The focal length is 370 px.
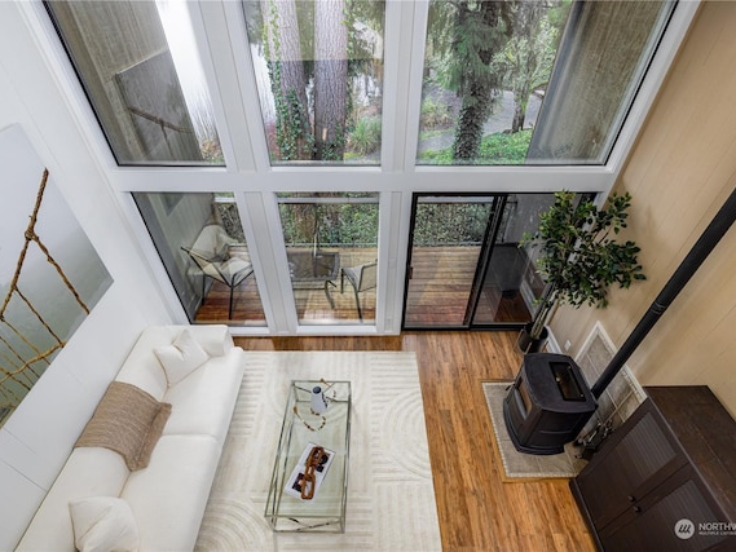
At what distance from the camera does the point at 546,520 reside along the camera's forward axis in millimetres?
2733

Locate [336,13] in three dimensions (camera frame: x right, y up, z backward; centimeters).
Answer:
(-20, 167, -235)

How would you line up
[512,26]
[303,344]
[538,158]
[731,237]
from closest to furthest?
[731,237], [512,26], [538,158], [303,344]

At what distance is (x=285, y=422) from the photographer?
294 centimetres

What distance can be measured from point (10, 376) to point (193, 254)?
184cm

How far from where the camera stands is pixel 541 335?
3.77m

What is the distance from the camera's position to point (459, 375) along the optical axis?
371 centimetres

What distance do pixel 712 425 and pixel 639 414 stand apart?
0.31 meters

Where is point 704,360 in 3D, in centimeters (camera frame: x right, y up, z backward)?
(190, -48, -216)

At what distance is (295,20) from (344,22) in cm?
32

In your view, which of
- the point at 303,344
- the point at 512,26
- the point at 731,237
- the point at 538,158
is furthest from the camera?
the point at 303,344

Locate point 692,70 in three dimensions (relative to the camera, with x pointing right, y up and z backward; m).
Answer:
(1.93, 1.23, -2.27)

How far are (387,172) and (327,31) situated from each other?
3.33 ft

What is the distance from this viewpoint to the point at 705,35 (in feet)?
7.17

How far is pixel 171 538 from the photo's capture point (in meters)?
2.23

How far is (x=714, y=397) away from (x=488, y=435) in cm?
159

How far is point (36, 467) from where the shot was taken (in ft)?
6.99

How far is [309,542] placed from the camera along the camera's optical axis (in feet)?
8.54

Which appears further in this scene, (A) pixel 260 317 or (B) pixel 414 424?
(A) pixel 260 317

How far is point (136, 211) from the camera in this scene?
10.3 ft

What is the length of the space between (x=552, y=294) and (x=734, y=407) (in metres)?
1.55

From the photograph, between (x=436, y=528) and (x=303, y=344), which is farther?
(x=303, y=344)

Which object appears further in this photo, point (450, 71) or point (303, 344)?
point (303, 344)
